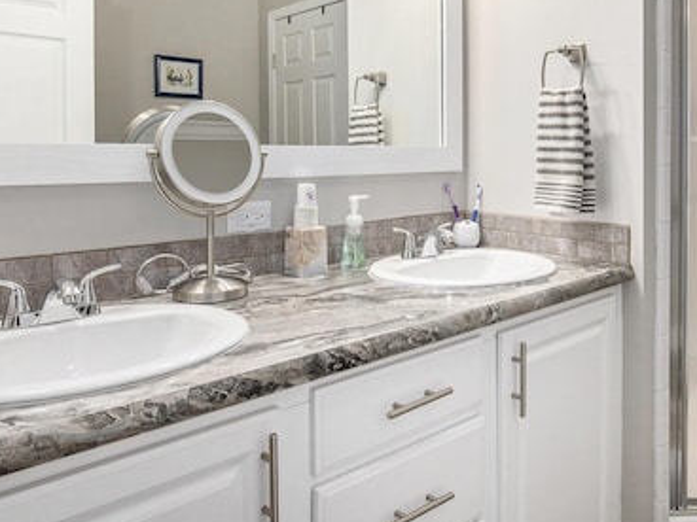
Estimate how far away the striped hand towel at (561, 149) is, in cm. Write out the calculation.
Opposite edges: (565, 88), (565, 212)
Physical size: about 33.0 cm
Size in pixels = 212 - 88 = 124 px
Focal length: about 630 px
Depth = focal length * physical size / size in pixels = 630 * 33.0 / 124 = 167.7 cm
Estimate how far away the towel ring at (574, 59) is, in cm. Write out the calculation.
Opposite edges: (540, 66), (588, 66)
Physical size: about 13.3 cm
Size in pixels = 588 - 540 = 48 px
Depth = focal length * physical size / size in pixels = 630 * 13.3 / 48 = 174.6 cm
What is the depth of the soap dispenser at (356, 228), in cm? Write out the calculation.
Opposite edges: (356, 194), (353, 270)
Physical size: about 20.0 cm
Size in pixels = sqrt((356 - 353)^2 + (270 - 194)^2) = 76 px
Depth = focal length * physical size / size in pixels = 630 * 20.0 / 76 = 165.8 cm
